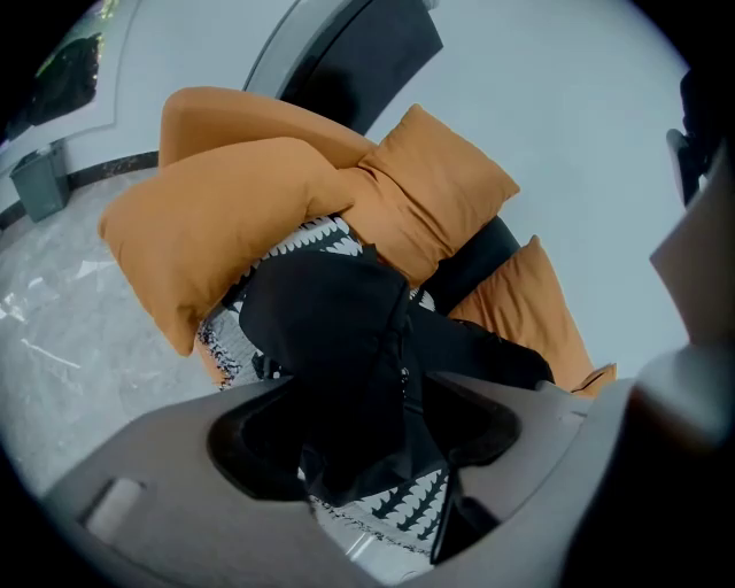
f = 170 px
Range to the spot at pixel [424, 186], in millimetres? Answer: 363 mm
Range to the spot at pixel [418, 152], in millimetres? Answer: 353 mm
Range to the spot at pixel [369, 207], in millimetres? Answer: 349 mm
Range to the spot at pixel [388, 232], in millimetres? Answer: 352 mm
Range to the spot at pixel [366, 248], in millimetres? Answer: 292 mm
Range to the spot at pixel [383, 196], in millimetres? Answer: 358 mm
